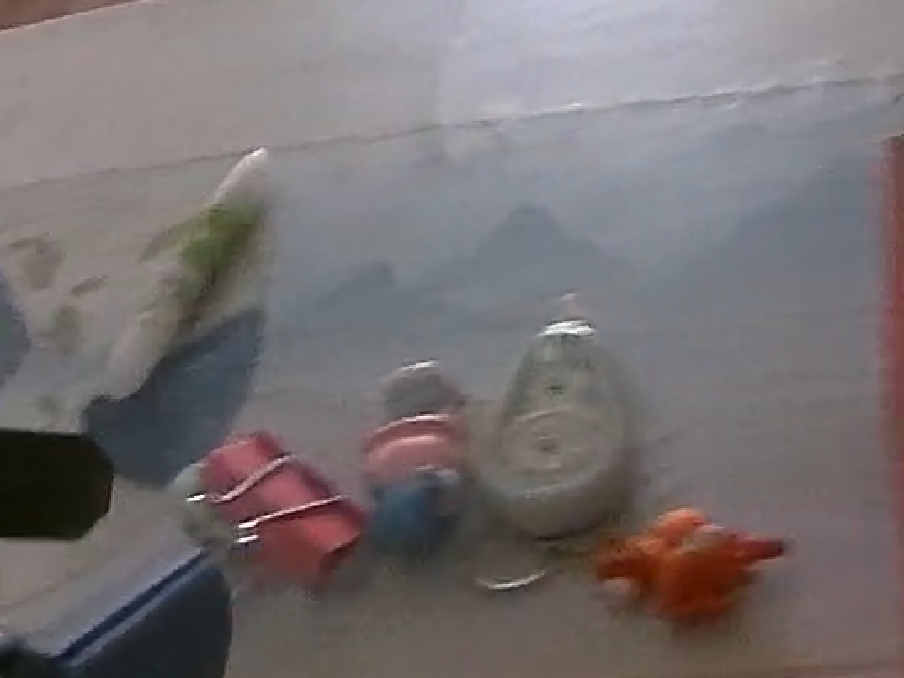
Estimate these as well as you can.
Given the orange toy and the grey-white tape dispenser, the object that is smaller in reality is the orange toy.
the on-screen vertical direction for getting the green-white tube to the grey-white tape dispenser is down
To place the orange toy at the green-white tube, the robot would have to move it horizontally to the left in the image.
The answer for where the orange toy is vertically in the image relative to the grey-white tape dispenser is down.
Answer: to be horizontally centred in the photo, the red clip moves right.
